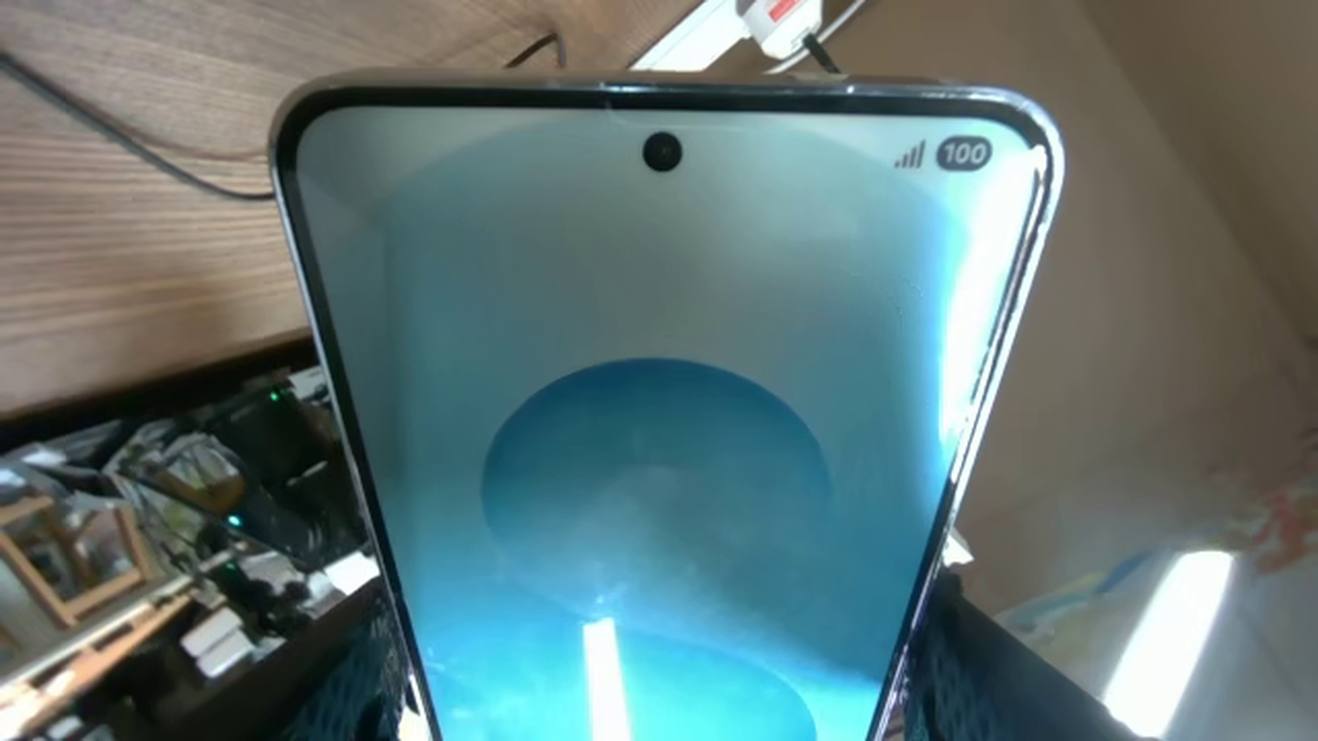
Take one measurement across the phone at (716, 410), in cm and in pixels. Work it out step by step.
Actual size ≈ 7.0 cm
Endpoints: (337, 405), (985, 414)
Size in pixels = √((985 - 337)² + (414 - 405)²) = 648 px
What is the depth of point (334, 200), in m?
0.061
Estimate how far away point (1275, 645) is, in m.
1.764
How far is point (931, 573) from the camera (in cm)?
8.1
